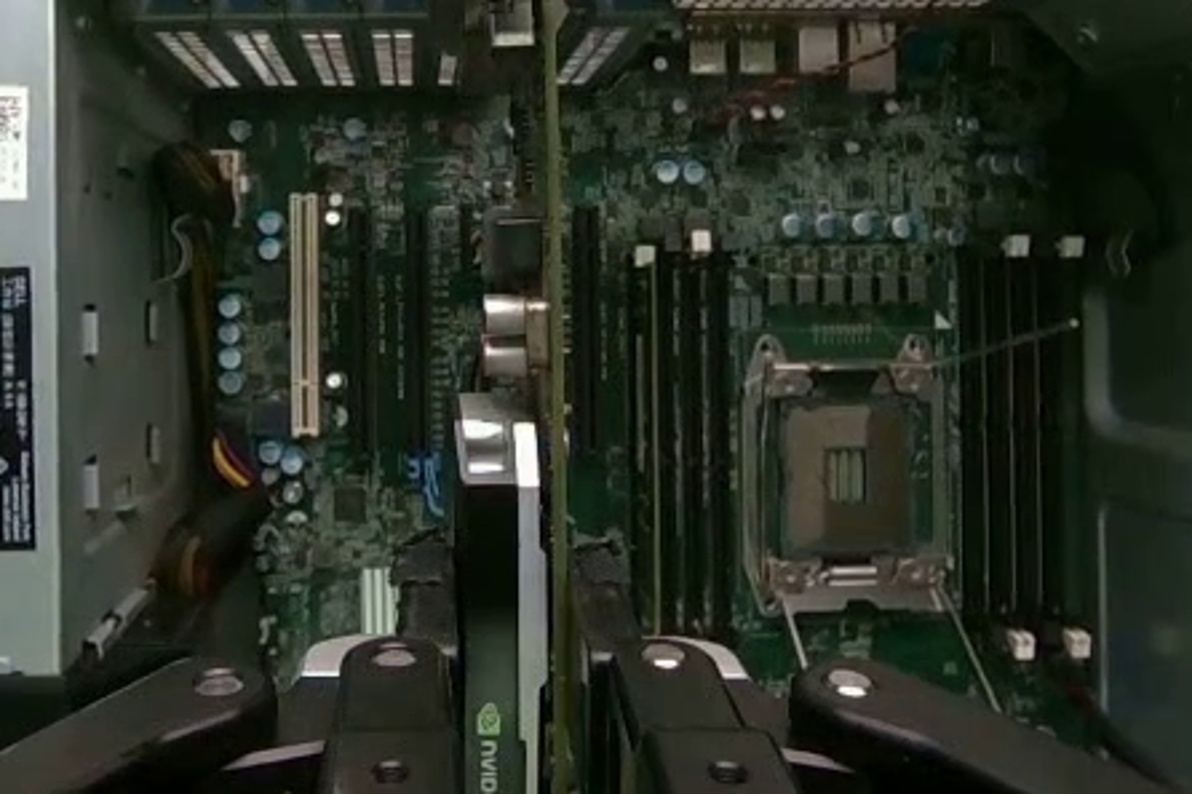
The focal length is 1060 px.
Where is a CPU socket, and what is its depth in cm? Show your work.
Location: (843, 437)
Edge pixels: (842, 363), (847, 598)
Apparent span = √((847 − 842)² + (598 − 363)²) = 235 px
Real span ≈ 8.4 cm
Depth = focal length × real span / apparent span = 1060 × 8.4 / 235 = 37.9 cm
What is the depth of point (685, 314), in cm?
38.3
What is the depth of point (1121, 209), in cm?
36.8
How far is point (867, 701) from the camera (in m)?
0.099
